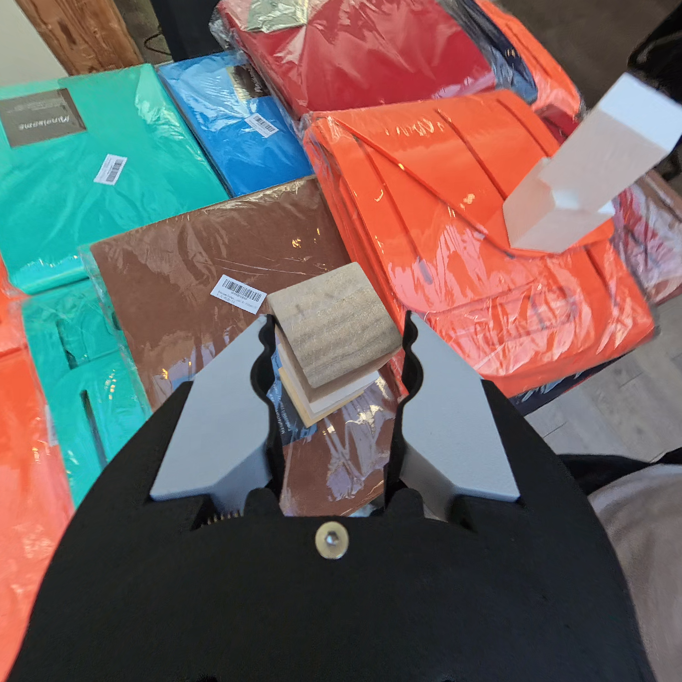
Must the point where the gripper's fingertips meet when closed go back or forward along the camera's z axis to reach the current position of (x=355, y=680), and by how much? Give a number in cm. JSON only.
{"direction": "back", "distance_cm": 11.6}

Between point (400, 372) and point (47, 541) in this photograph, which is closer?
point (400, 372)

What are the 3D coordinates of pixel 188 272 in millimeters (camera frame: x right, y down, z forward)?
(-153, -69, 287)

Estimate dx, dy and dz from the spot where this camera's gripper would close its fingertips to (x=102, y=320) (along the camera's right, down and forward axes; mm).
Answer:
(-266, -8, 167)

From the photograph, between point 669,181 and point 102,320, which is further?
point 669,181

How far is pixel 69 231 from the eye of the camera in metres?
0.342

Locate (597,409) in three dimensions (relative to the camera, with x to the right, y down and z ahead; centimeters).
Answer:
(116.5, 31.1, 130.1)

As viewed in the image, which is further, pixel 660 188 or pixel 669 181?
pixel 669 181

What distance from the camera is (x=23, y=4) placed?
583 mm

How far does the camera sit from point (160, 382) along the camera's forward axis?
9.97 inches

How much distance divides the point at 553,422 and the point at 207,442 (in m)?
1.583

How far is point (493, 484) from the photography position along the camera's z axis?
2.46 inches

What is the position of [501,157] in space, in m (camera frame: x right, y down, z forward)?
(0.166, -0.191, 0.297)

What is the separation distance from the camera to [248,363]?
0.099 m

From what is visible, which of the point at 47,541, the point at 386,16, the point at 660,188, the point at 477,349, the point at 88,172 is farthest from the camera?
the point at 660,188

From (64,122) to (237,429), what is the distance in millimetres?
575

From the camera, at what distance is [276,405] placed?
0.260 meters

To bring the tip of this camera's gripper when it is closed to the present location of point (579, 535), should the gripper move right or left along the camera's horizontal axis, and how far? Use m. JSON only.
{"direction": "right", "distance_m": 0.046}

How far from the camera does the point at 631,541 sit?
290mm

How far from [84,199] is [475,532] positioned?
50.7cm

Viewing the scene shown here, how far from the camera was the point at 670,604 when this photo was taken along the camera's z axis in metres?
0.234

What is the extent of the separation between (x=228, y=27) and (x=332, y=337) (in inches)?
24.13

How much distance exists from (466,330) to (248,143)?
405mm

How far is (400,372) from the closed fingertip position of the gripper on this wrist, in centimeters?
12.4

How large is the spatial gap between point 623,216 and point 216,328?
22.48 inches

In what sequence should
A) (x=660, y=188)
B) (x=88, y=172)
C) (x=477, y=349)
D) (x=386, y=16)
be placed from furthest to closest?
1. (x=660, y=188)
2. (x=386, y=16)
3. (x=88, y=172)
4. (x=477, y=349)

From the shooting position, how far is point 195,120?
0.426 meters
